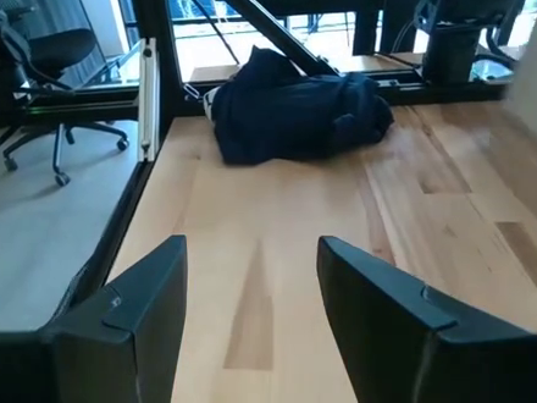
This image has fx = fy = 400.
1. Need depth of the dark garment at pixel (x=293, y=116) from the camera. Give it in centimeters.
42.5 cm
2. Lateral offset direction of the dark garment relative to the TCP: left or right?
Right
